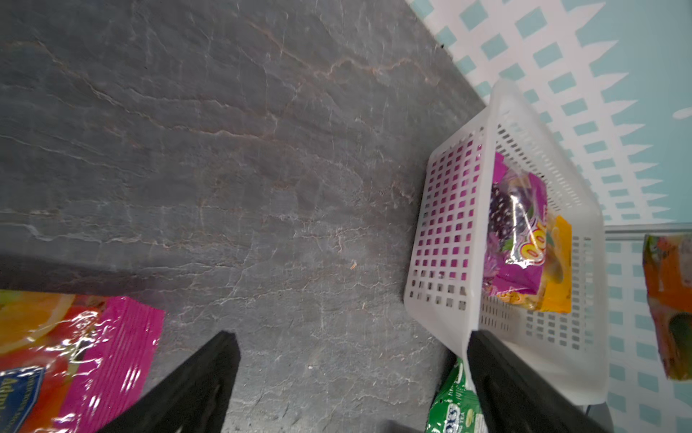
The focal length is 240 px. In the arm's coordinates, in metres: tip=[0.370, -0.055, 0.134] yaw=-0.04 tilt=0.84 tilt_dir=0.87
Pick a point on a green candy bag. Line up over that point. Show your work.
Green candy bag: pixel (455, 415)
Going straight down, the gripper lands at: (264, 299)
Error right in the picture ~ 0.224 m
Error up in the picture ~ -0.145 m
Picture right, in the arm's axes = (cos(yaw), sin(yaw)) = (cos(-0.04), sin(-0.04)) = (0.999, -0.040)
Picture up, in the arm's axes = (-sin(yaw), cos(yaw)) = (0.040, 0.999)
Move = error right * picture right + error up * picture up = 0.224 * (0.999, -0.040) + (-0.145) * (0.040, 0.999) = (0.218, -0.154) m
Goal = tip + move = (0.370, -0.055) + (0.218, -0.154) = (0.588, -0.209) m
Length of the move = sqrt(0.218**2 + (-0.154)**2) = 0.267 m
Lined up before the move (within 0.02 m)? 0.267 >= 0.02, so no
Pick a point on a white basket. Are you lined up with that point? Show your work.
White basket: pixel (558, 343)
Going straight down, the gripper lands at: (264, 299)
Error right in the picture ~ 0.423 m
Error up in the picture ~ -0.095 m
Picture right, in the arm's axes = (cos(yaw), sin(yaw)) = (cos(-0.04), sin(-0.04)) = (0.999, -0.040)
Picture up, in the arm's axes = (-sin(yaw), cos(yaw)) = (0.040, 0.999)
Move = error right * picture right + error up * picture up = 0.423 * (0.999, -0.040) + (-0.095) * (0.040, 0.999) = (0.419, -0.112) m
Goal = tip + move = (0.370, -0.055) + (0.419, -0.112) = (0.789, -0.167) m
Length of the move = sqrt(0.419**2 + (-0.112)**2) = 0.434 m
Lined up (within 0.02 m)? 0.434 >= 0.02, so no
